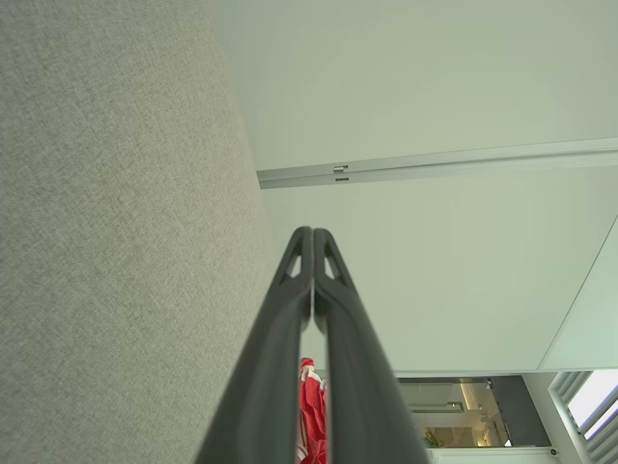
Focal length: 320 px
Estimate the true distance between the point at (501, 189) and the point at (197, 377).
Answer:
Approximately 78.5 cm
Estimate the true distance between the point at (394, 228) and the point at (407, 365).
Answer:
Approximately 62.5 cm
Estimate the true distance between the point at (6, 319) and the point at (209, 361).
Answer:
Approximately 17.6 cm
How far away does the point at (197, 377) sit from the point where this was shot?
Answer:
Approximately 25.5 cm
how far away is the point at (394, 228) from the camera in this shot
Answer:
Approximately 84.1 cm
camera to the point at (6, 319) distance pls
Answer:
Approximately 11.9 cm
